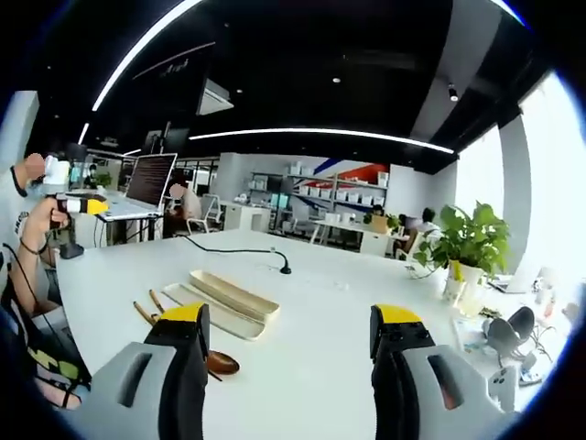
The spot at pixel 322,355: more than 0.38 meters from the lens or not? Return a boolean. false
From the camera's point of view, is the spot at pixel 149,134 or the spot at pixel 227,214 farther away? spot at pixel 227,214
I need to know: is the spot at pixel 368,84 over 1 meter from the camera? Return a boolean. true
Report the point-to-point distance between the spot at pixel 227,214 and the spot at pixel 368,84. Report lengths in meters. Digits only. 3.32
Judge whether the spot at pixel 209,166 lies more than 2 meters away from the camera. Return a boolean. true
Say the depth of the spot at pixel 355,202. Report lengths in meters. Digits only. 4.74
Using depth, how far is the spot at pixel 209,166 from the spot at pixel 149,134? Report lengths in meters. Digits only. 3.95
